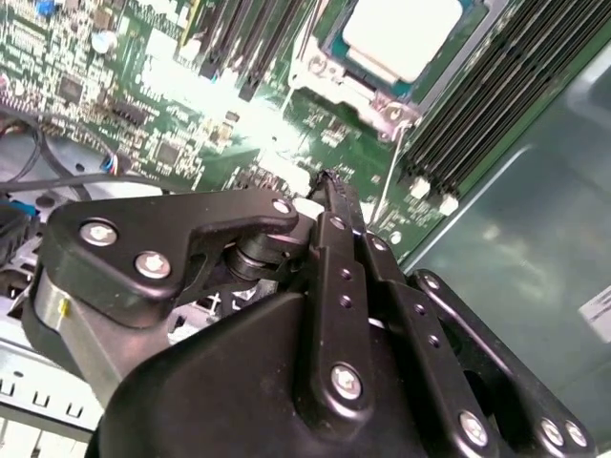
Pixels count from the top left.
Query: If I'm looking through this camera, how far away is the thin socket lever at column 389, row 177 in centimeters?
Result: Around 22.1 centimetres
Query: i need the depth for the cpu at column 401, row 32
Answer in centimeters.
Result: Around 17.4 centimetres
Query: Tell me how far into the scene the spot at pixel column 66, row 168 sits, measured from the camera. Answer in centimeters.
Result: Around 24.1 centimetres
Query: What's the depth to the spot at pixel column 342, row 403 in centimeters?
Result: Around 6.1 centimetres
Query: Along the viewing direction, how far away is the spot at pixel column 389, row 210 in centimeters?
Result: Around 23.5 centimetres
